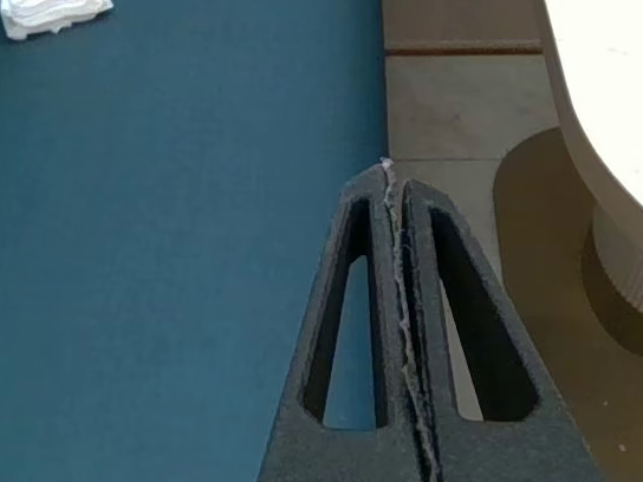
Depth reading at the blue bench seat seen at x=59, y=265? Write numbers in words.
seven hundred one millimetres
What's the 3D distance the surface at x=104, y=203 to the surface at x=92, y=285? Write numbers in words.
ninety-nine millimetres
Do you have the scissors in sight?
no
